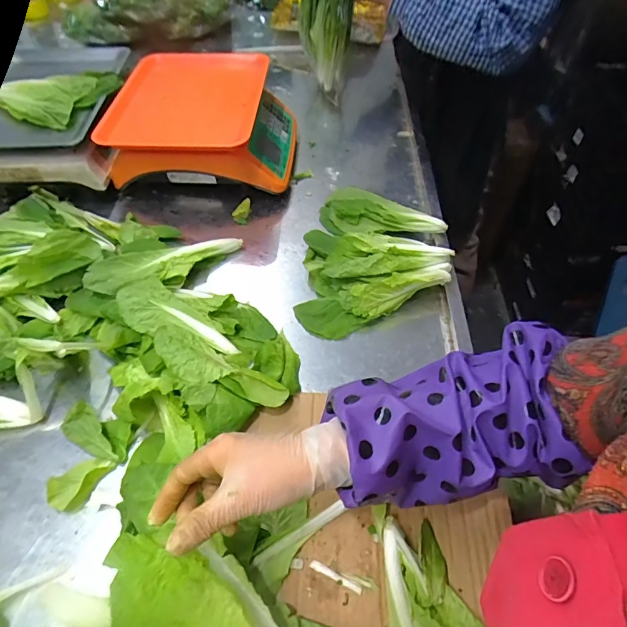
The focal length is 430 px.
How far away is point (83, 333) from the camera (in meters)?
0.548

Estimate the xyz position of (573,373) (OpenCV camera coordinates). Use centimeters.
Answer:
(17.6, 4.0, 28.9)

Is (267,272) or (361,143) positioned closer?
(267,272)

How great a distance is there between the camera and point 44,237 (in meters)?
0.585

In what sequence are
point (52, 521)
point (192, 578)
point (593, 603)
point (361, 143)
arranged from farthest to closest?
point (361, 143)
point (52, 521)
point (192, 578)
point (593, 603)

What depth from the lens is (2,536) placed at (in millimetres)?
413

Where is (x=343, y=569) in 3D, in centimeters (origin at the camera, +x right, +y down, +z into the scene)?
(2.7, 23.8, 39.7)

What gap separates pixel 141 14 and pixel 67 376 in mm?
890

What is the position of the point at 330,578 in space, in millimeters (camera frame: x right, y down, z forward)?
(16, 243, 393)

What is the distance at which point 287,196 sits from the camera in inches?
27.98

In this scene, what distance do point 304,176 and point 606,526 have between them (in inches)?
25.79

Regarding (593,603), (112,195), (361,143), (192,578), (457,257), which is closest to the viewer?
(593,603)

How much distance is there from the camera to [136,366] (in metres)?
0.495

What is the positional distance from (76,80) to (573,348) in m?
0.805

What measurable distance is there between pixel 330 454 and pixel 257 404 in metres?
0.173

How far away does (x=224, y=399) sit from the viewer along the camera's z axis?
46.4 centimetres

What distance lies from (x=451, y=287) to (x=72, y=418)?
1.601 ft

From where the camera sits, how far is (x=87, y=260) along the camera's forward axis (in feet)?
1.866

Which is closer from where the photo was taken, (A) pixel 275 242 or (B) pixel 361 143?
(A) pixel 275 242

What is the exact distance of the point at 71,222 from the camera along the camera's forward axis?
0.623 metres

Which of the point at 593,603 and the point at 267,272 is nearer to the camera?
the point at 593,603

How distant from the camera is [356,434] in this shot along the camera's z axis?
0.302 m

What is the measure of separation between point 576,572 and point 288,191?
2.097ft
